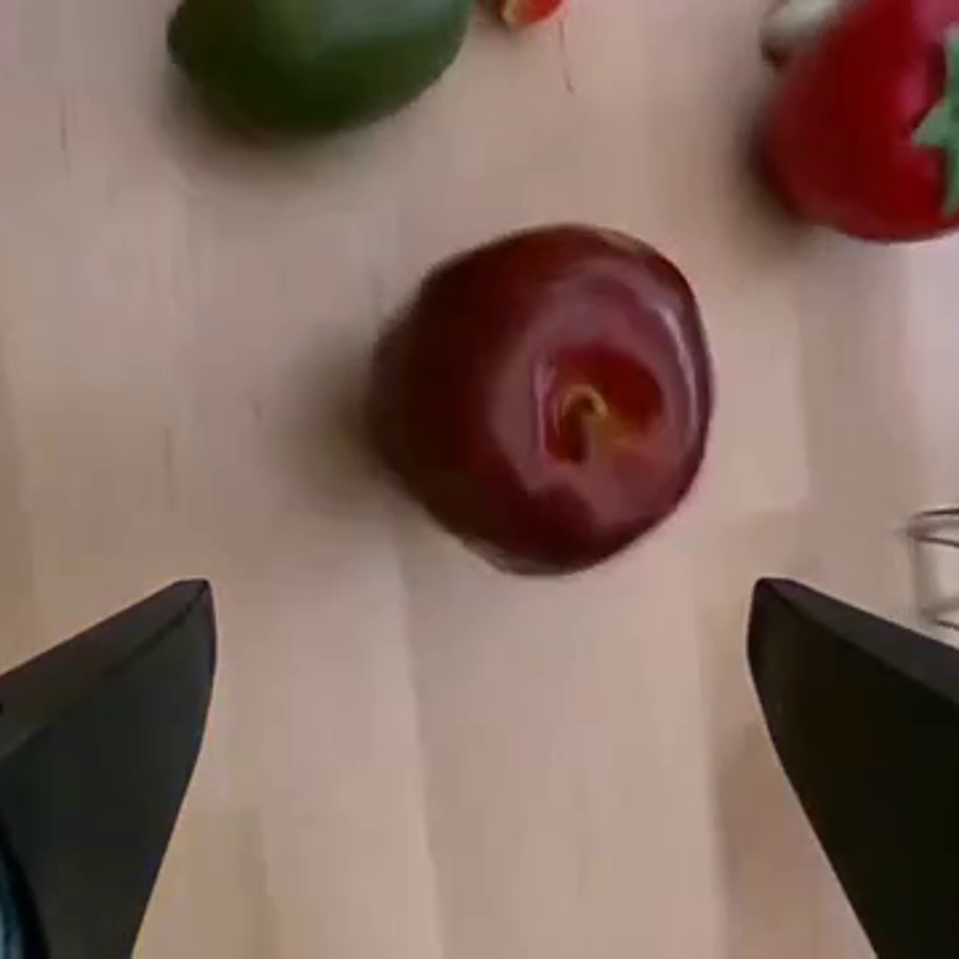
[request] I want to know how far the dark red apple is from the camera. Reply in plain English.
[reply] Estimated at 16.7 cm.
[request] Would the dark red apple make it through a 5 cm-wide passage? Write 1 for yes and 0 for no.
[reply] 0
